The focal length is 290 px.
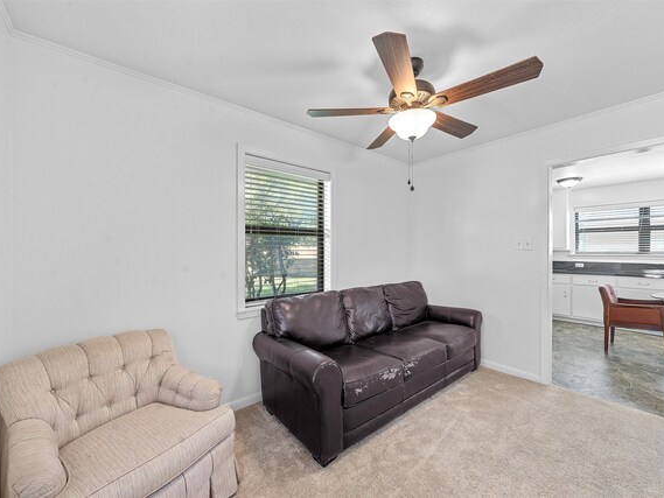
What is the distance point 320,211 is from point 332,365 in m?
1.75

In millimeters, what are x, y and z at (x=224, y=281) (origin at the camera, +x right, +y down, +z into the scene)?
(-860, 264, 2379)

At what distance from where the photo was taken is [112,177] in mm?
1919

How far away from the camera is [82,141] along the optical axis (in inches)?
71.9

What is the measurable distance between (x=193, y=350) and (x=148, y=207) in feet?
3.57

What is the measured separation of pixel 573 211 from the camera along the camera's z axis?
17.8 feet

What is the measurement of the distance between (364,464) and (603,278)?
17.5ft

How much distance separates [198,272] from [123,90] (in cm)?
131

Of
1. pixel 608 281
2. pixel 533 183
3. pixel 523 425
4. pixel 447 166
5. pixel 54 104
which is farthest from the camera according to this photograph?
pixel 608 281

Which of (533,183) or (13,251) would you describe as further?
(533,183)

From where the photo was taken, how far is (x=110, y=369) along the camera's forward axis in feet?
5.39

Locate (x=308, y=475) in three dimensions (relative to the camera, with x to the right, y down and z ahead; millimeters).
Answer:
(-131, 1311, 1694)

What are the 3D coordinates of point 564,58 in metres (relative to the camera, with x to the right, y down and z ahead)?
(1.45, -1.19, 1.78)

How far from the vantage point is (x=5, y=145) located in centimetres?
155

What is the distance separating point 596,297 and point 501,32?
517 centimetres

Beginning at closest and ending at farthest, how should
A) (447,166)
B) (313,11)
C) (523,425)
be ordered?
(313,11) < (523,425) < (447,166)

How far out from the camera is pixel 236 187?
2.44m

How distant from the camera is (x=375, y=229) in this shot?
3592mm

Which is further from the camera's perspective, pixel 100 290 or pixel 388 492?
pixel 100 290

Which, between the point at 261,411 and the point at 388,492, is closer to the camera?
the point at 388,492

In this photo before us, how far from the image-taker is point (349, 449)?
1913mm

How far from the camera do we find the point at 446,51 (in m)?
1.72

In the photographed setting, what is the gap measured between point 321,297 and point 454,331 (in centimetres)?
135
